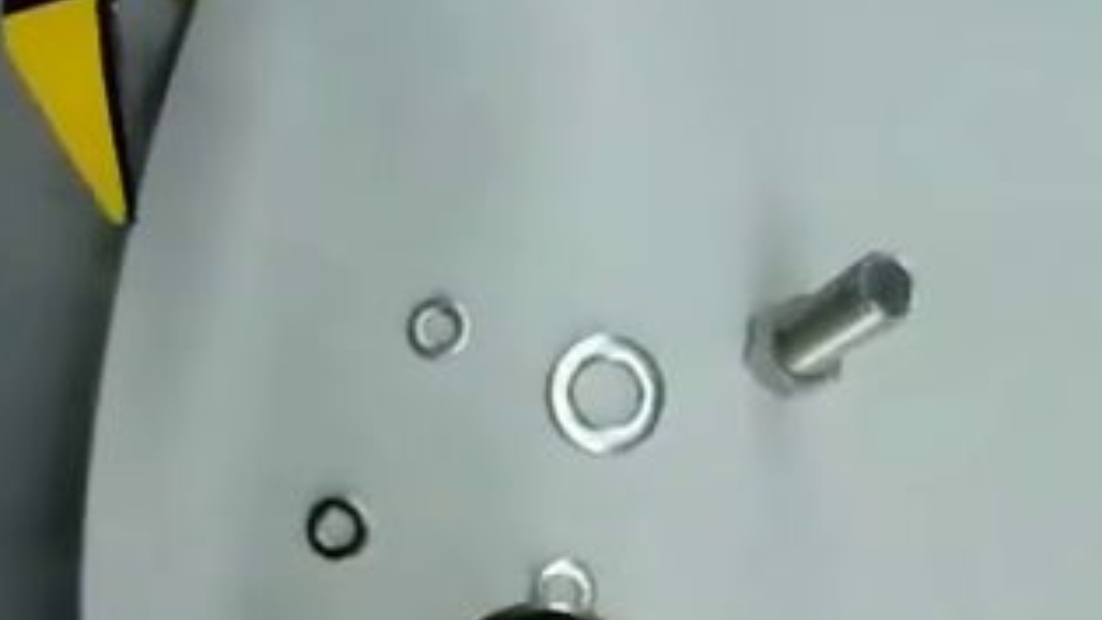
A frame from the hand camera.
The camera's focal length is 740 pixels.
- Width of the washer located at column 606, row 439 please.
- 3.5 cm
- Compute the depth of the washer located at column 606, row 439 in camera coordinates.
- 22.5 cm
